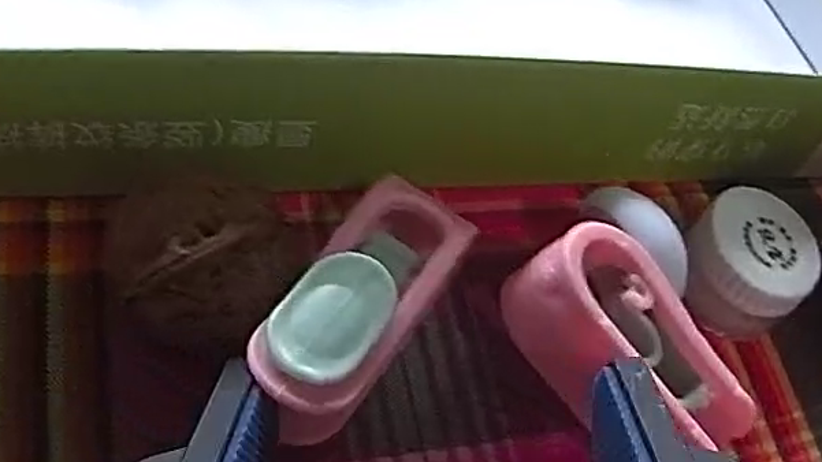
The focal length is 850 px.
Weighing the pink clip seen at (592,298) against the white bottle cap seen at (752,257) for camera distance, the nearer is the pink clip.
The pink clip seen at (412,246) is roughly 17 mm across.
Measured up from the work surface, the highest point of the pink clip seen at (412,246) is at 23 mm.
